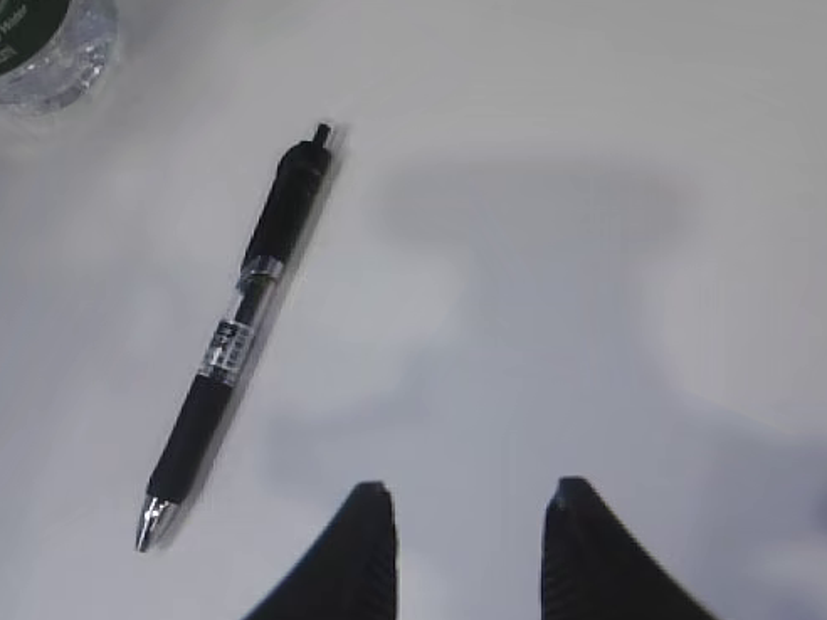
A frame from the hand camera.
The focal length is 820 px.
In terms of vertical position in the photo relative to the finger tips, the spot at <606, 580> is further down.
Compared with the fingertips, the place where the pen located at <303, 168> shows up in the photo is higher.
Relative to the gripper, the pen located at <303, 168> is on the left.
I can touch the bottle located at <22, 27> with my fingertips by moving 14.5 cm to the left, 5.0 cm up and 20.4 cm forward.
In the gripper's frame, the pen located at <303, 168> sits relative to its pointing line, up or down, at 0.9 cm up.
